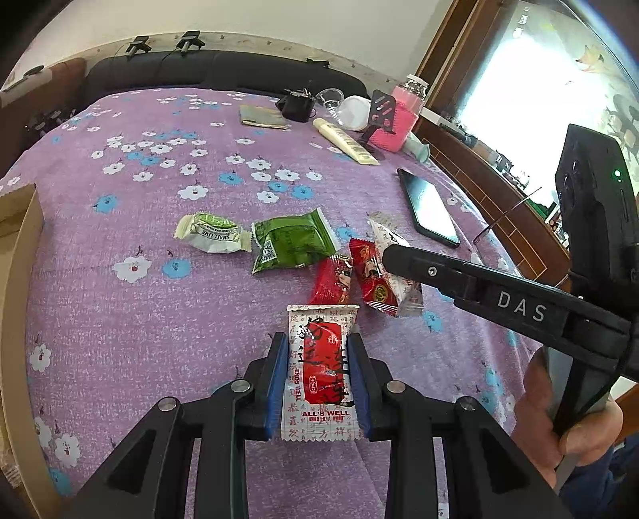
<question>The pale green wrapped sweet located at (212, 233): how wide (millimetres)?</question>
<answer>The pale green wrapped sweet located at (212, 233): about 25 millimetres.</answer>
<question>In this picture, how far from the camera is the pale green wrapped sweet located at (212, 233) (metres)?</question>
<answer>0.151 metres.</answer>
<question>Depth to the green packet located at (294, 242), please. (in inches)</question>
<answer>About 6.5 inches.</answer>
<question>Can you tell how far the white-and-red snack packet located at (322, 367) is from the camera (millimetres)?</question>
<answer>Looks like 107 millimetres.</answer>
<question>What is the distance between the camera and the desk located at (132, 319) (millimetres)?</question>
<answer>I'd say 111 millimetres.</answer>
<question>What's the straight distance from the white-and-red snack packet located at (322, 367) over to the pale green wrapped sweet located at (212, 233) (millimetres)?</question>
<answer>110 millimetres</answer>
